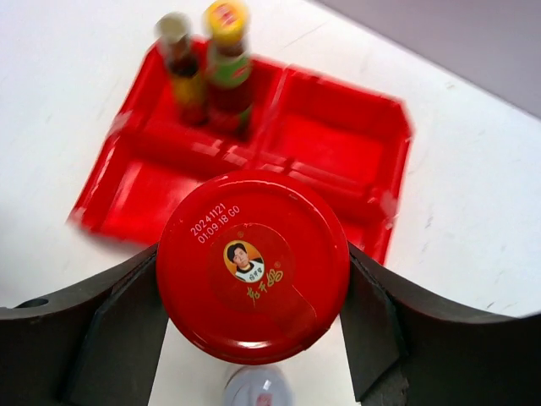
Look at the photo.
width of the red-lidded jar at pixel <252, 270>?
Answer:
6.4 centimeters
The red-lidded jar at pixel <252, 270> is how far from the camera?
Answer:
10.9 centimeters
